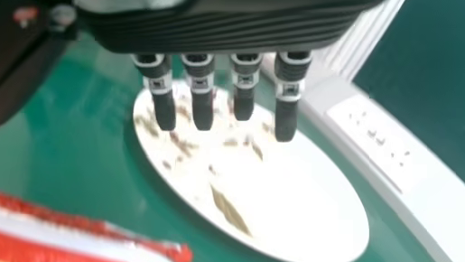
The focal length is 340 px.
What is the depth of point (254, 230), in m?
0.28
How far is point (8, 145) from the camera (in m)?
0.22
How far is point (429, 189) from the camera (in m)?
0.46
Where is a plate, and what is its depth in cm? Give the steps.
Pixel: (281, 198)
Edges: (137, 98), (364, 250)
Size in the image = √((364 − 137)² + (250 − 98)²) = 273 px
True size ≈ 27.8 cm
Depth = focal length × true size ÷ size in the image = 340 × 27.8 ÷ 273 = 34.6 cm
